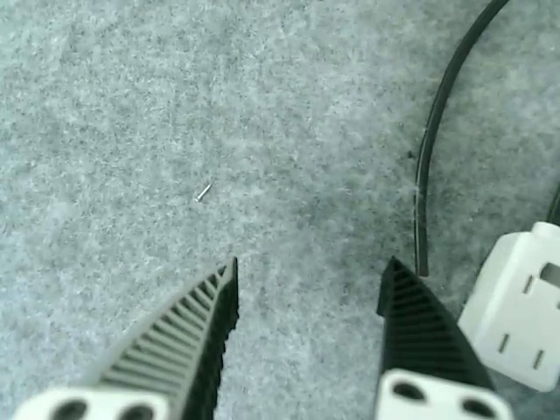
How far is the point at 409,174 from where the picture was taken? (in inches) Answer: 6 inches
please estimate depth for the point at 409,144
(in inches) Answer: 6 inches
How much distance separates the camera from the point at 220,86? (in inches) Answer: 7 inches
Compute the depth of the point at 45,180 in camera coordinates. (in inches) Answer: 7 inches
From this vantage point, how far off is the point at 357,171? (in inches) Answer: 6 inches
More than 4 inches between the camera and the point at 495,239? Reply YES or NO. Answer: YES
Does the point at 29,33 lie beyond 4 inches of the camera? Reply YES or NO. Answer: YES
